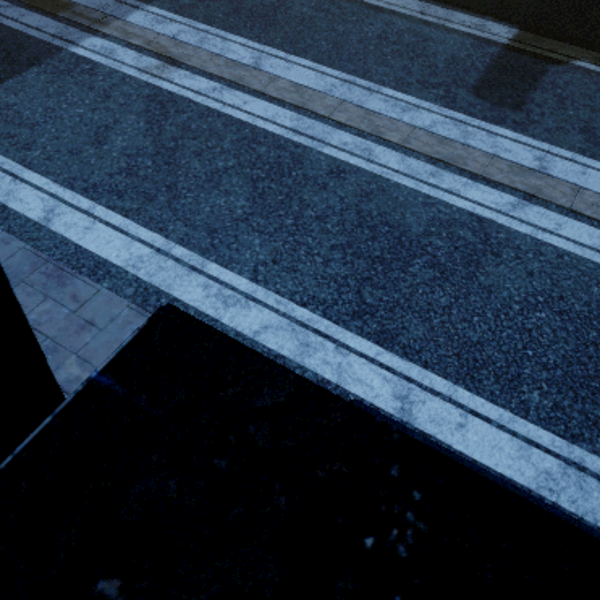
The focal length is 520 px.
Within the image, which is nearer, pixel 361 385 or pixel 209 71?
pixel 361 385

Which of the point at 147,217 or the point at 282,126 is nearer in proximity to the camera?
the point at 147,217

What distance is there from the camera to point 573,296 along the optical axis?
6722mm

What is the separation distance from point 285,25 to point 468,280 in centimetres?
685

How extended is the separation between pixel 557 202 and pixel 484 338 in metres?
2.88

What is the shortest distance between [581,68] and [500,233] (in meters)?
5.15

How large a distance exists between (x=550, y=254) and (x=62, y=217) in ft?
20.6

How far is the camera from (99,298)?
19.0ft

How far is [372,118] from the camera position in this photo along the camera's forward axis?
887 cm

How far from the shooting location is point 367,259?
6.75 meters

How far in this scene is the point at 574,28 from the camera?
11260 mm

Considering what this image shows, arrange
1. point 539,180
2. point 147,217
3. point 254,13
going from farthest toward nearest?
1. point 254,13
2. point 539,180
3. point 147,217

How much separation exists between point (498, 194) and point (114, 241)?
5.33 m

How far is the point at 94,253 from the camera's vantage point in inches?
247

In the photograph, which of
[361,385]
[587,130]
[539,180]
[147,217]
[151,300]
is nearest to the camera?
[361,385]

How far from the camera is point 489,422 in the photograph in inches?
211

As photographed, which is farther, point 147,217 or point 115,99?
point 115,99

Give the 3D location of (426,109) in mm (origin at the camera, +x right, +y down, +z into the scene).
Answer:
(1952, -2984, 9262)

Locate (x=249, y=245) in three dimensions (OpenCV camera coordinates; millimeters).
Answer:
(-662, -662, 6680)

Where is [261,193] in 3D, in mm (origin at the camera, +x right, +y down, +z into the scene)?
(-573, -1417, 7388)

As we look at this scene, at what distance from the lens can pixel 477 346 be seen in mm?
6008

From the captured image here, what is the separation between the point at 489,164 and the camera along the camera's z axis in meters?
8.37

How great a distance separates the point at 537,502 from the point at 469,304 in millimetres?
5449
